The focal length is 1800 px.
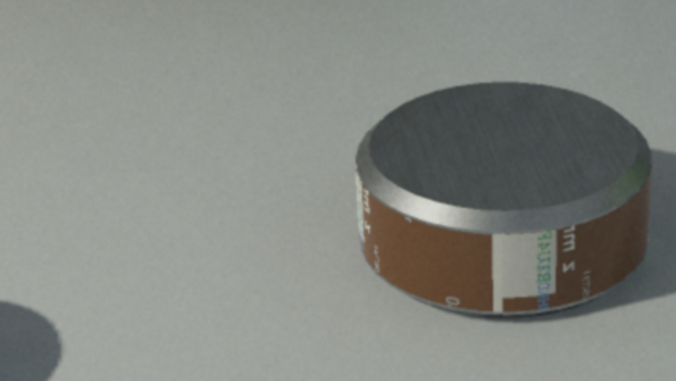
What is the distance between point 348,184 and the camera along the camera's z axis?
0.571 metres

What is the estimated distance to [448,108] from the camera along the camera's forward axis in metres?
0.537

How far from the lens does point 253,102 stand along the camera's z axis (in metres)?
0.624

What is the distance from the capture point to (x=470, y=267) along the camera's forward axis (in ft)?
1.612

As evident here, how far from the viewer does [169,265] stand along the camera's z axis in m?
0.535

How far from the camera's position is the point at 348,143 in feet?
1.951

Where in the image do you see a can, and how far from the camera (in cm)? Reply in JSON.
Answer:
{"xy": [503, 199], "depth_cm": 49.0}

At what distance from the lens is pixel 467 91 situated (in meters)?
0.547

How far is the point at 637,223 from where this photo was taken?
1.656 feet
